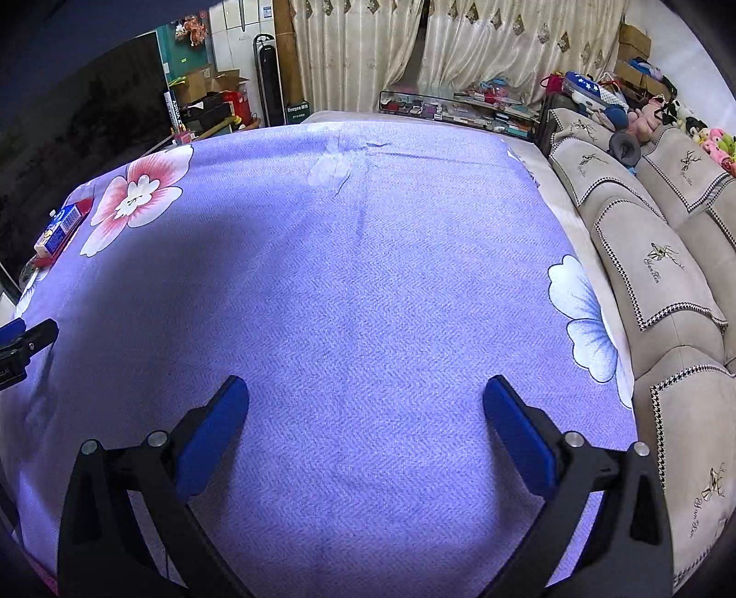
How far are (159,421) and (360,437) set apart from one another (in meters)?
0.095

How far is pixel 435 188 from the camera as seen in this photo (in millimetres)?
188

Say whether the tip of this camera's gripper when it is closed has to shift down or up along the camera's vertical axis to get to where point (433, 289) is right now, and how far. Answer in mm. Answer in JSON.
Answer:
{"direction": "up", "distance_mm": 42}

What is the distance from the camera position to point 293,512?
8.1 centimetres

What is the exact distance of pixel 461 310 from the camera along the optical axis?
133 mm

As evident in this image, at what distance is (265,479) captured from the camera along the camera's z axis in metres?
0.089

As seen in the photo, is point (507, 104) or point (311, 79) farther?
point (311, 79)

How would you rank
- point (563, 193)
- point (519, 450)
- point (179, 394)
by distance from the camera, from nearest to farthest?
point (519, 450), point (179, 394), point (563, 193)

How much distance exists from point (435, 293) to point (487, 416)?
6.5 centimetres

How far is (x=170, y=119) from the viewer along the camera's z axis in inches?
46.48

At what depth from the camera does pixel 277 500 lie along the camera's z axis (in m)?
0.084

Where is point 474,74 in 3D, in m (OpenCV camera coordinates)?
(0.919, -1.907, 1.672)

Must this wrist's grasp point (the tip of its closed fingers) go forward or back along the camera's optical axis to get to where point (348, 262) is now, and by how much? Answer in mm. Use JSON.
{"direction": "forward", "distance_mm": 23}

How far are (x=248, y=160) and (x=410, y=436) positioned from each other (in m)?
0.260

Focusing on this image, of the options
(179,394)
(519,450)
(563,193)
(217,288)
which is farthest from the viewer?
(563,193)

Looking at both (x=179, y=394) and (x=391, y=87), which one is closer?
(x=179, y=394)

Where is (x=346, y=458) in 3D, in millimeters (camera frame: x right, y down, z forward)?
(-7, 59, 95)

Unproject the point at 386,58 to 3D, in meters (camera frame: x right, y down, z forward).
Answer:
(0.175, -2.020, 1.707)

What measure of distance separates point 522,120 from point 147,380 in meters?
2.446

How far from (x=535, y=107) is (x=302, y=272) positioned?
8.556ft

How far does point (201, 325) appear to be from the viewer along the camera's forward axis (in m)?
0.129

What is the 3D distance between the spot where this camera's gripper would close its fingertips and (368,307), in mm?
34

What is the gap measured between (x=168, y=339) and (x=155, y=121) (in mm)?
1919

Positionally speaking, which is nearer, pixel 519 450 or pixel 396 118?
pixel 519 450

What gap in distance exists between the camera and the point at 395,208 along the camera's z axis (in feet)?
0.582

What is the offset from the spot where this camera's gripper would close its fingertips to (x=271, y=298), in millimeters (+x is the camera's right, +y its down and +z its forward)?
(-49, -38, 10)

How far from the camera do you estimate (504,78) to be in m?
1.598
